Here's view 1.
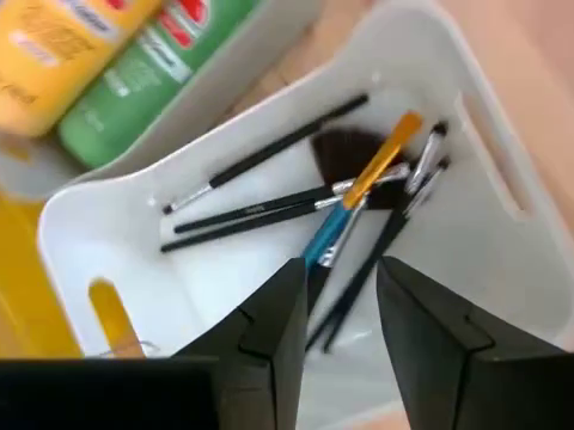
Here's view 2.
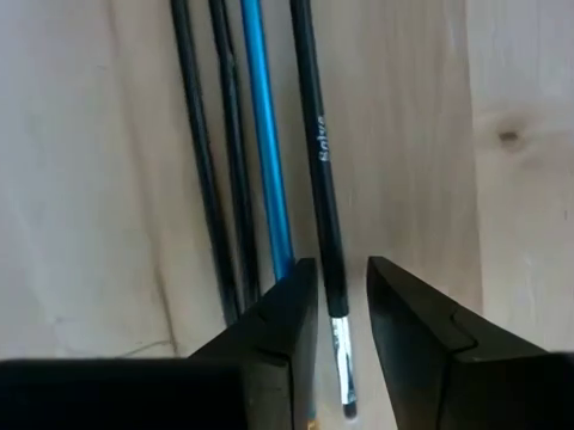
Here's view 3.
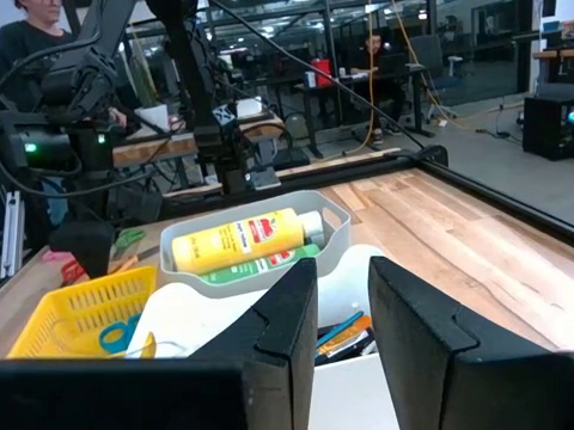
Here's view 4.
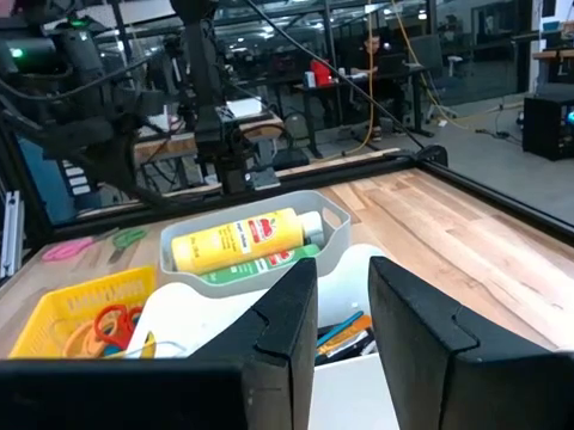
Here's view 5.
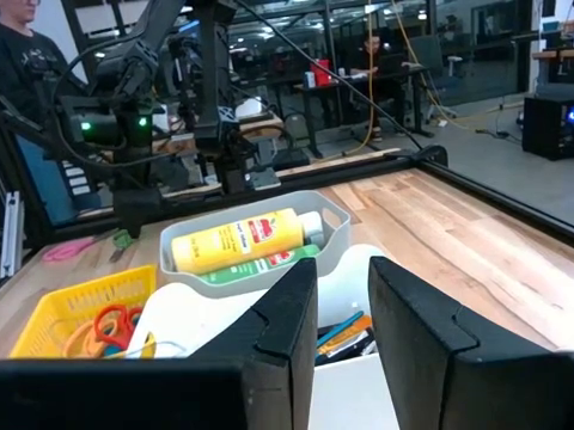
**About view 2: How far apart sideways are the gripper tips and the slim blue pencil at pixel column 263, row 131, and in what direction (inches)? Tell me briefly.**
Close to 0.9 inches left.

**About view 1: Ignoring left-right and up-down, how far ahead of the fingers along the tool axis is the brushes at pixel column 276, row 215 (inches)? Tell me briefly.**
4.5 inches.

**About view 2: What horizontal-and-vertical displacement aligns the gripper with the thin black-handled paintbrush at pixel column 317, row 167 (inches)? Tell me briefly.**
The offset is 0.4 inches left and 1.2 inches up.

